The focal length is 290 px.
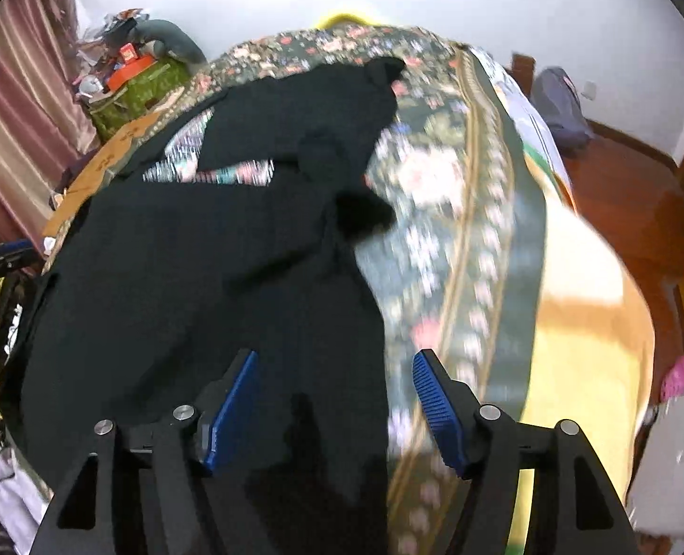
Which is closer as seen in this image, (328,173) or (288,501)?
(288,501)

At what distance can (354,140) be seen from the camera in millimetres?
213

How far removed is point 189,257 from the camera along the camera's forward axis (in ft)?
0.621

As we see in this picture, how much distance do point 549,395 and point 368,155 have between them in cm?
21.6

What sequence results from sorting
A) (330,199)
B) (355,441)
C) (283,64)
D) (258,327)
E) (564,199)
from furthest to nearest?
(283,64) → (564,199) → (330,199) → (258,327) → (355,441)

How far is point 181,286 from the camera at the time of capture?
17.8cm

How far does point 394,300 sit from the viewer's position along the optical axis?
0.189 metres

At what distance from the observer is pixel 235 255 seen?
191 mm

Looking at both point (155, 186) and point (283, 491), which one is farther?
point (155, 186)

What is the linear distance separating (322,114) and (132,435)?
270 mm

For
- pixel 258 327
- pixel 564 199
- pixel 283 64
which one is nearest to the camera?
pixel 258 327

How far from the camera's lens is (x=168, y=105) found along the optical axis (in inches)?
31.58

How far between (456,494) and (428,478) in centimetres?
2.1

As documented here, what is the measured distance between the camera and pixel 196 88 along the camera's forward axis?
58.7 cm

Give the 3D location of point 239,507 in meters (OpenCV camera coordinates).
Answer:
(-0.053, 0.120, 0.111)

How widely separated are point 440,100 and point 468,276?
0.195 metres

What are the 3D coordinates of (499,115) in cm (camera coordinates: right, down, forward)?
(16.7, -17.1, 24.1)

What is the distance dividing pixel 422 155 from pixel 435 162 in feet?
0.041

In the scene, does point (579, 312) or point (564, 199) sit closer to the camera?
point (579, 312)

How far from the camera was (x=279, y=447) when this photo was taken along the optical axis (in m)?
0.131

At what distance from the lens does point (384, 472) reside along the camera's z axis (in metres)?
0.135

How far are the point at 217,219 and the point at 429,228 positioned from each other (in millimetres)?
157

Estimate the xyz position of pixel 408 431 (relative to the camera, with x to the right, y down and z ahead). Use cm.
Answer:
(3.9, 8.9, 15.1)
